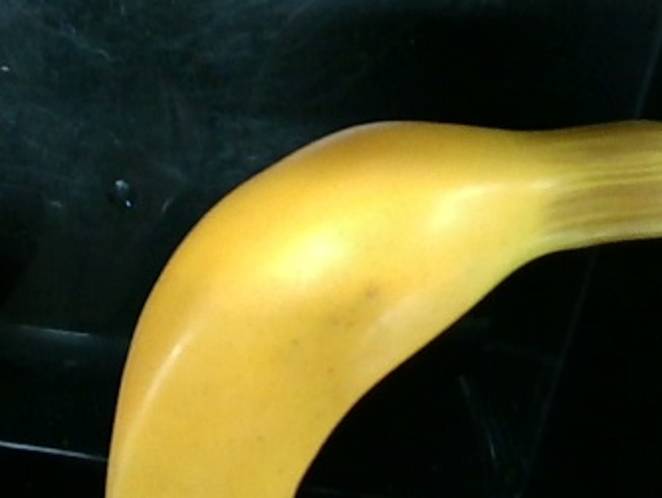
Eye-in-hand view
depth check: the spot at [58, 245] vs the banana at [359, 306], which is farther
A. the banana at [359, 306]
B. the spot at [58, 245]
B
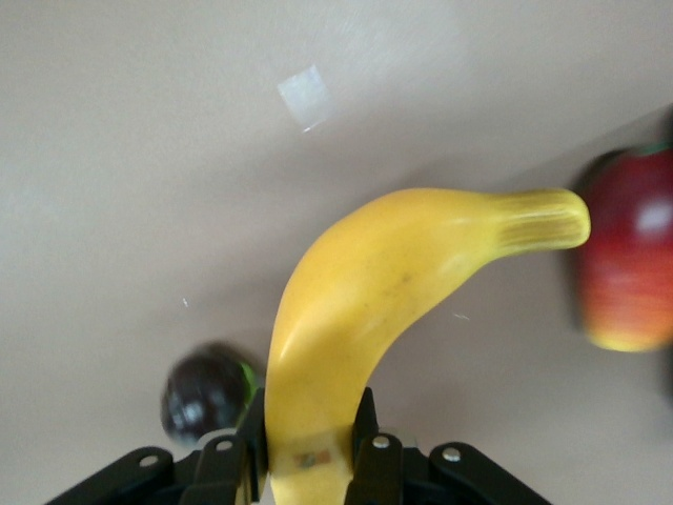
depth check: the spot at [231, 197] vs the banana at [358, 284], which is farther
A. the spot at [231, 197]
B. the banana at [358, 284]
A
